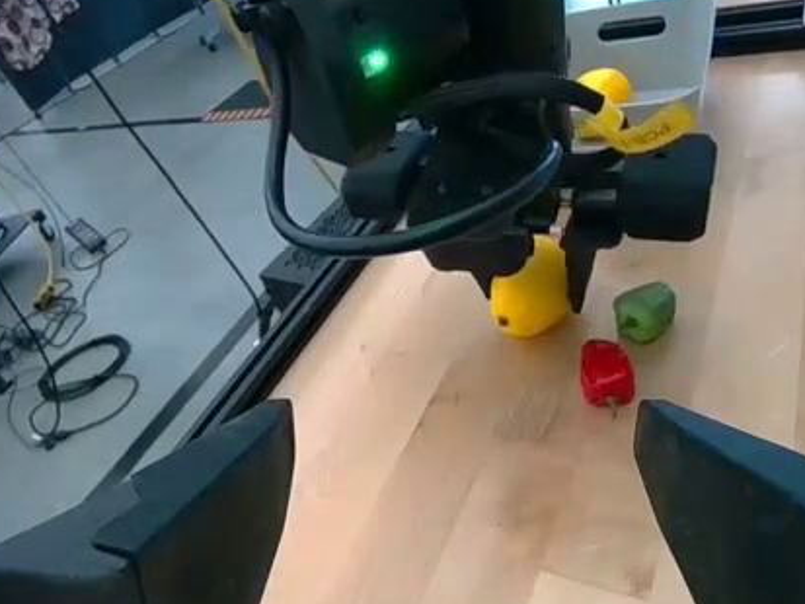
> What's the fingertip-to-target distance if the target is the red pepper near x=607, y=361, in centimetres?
24.1
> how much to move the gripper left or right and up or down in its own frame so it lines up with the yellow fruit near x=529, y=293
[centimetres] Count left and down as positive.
[-5.5, 5.0]
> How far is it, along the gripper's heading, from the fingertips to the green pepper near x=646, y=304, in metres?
0.243
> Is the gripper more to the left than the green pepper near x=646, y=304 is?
Yes
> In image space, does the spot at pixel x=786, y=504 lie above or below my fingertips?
Below
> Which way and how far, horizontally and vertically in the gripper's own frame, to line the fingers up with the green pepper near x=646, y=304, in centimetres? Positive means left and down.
[-11.9, 5.3]
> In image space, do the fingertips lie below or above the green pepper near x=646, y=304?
Below
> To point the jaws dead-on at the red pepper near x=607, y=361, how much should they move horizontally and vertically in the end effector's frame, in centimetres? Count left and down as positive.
[-9.0, 7.4]
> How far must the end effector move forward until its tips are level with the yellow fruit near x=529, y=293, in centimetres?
25.5
